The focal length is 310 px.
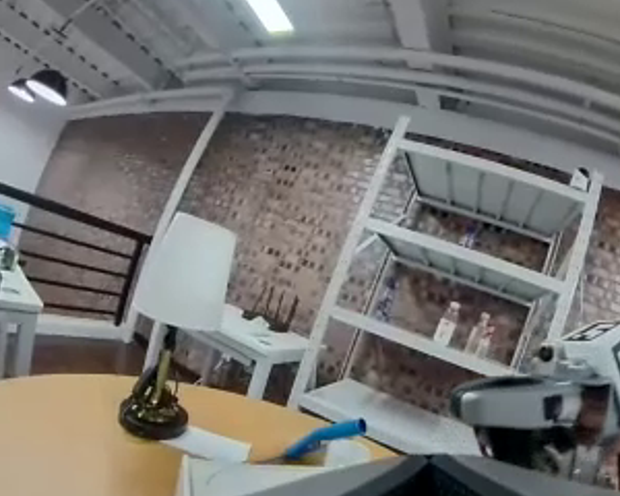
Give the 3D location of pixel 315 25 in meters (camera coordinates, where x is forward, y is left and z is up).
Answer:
(2.354, 0.061, 1.758)

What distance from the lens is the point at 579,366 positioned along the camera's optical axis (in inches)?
7.18

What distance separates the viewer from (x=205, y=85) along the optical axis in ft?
11.298

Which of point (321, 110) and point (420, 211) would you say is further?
point (321, 110)

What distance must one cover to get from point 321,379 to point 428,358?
27.57 inches

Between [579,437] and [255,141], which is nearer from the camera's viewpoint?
[579,437]

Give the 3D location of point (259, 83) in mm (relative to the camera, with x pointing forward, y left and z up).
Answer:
(2989, 532, 1541)

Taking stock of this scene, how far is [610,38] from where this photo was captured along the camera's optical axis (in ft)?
3.591

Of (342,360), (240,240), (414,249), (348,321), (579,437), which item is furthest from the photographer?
(240,240)

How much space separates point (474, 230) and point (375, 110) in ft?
4.172

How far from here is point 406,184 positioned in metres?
2.035

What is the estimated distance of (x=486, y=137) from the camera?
192.3 centimetres

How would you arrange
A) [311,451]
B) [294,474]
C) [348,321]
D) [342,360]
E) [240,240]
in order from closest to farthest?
[294,474], [311,451], [348,321], [342,360], [240,240]

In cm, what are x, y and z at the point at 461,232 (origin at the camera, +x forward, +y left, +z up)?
(177.8, -91.8, 12.0)

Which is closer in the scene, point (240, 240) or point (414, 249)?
point (414, 249)

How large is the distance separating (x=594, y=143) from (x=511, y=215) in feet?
3.129

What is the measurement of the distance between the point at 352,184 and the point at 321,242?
0.471 m

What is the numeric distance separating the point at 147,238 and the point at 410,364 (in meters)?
2.457

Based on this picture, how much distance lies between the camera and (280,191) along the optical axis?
8.305ft

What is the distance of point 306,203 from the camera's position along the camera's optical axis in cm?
238.8

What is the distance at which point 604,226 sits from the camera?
1382mm

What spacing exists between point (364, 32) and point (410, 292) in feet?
6.420

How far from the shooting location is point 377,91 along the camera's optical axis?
239.7 cm
